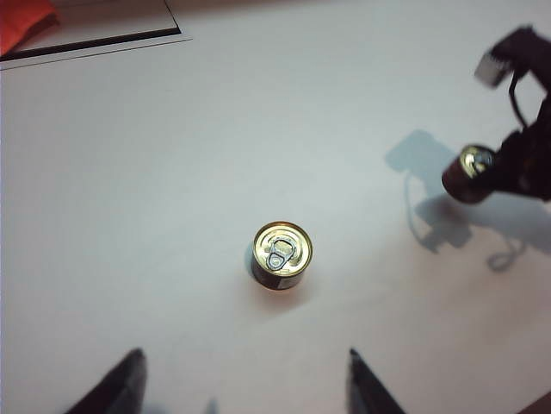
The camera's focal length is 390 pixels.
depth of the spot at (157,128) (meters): 0.443
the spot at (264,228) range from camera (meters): 0.336
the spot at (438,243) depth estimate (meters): 0.416
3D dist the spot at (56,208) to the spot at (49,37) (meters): 0.257
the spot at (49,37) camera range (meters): 0.493
